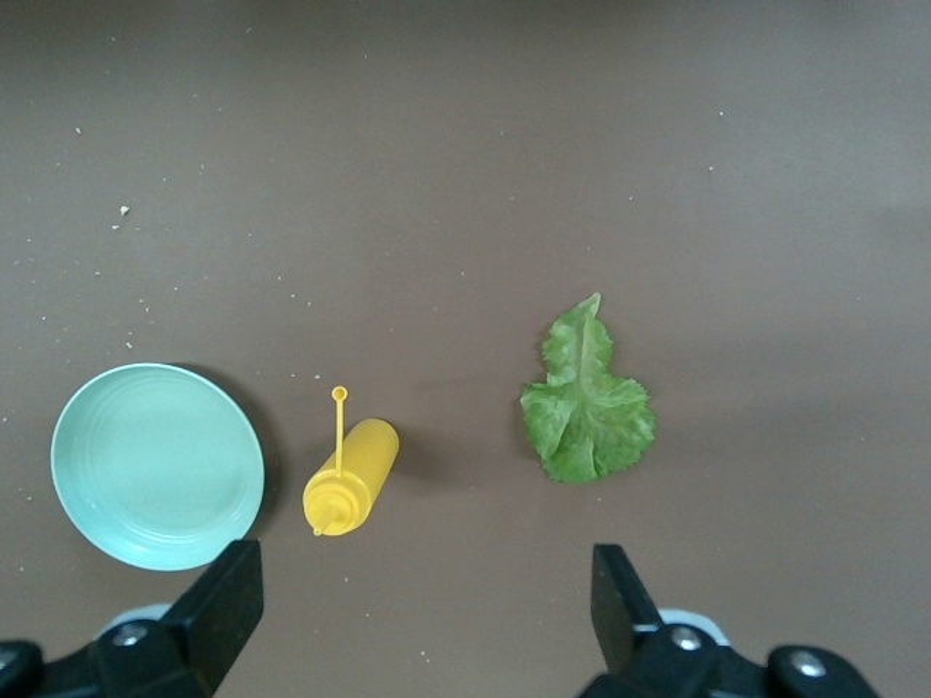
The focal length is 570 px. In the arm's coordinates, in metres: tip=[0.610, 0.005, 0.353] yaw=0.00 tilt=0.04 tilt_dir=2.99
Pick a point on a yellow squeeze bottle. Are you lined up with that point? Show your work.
Yellow squeeze bottle: at (341, 495)
Spot straight below the gripper: (470, 374)
Offset right in the image ≈ -0.082 m
Offset up in the image ≈ -0.058 m
Image right, in the arm's axes = (cos(yaw), sin(yaw)) = (cos(0.00), sin(0.00)) = (1.000, 0.000)
Image up, in the arm's axes = (-sin(yaw), cos(yaw)) = (0.000, 1.000)
Move = offset right × image right + offset up × image up = -0.082 × (1.000, 0.000) + (-0.058) × (0.000, 1.000) = (-0.082, -0.058) m
Target = tip + move = (0.610, 0.005) + (-0.082, -0.058) = (0.528, -0.053) m
Length of the move = √((-0.082)² + (-0.058)²) = 0.100 m
Lined up (within 0.02 m)? 0.100 ≥ 0.02, so no
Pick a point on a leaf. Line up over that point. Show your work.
Leaf: at (589, 420)
Spot straight below the gripper: (470, 374)
Offset right in the image ≈ 0.108 m
Offset up in the image ≈ -0.042 m
Image right, in the arm's axes = (cos(yaw), sin(yaw)) = (cos(0.00), sin(0.00)) = (1.000, 0.000)
Image up, in the arm's axes = (-sin(yaw), cos(yaw)) = (0.000, 1.000)
Move = offset right × image right + offset up × image up = 0.108 × (1.000, 0.000) + (-0.042) × (0.000, 1.000) = (0.108, -0.042) m
Target = tip + move = (0.610, 0.005) + (0.108, -0.042) = (0.718, -0.037) m
Length of the move = √(0.108² + (-0.042)²) = 0.116 m
Lined up to begin with (within 0.02 m)? 0.116 ≥ 0.02, so no
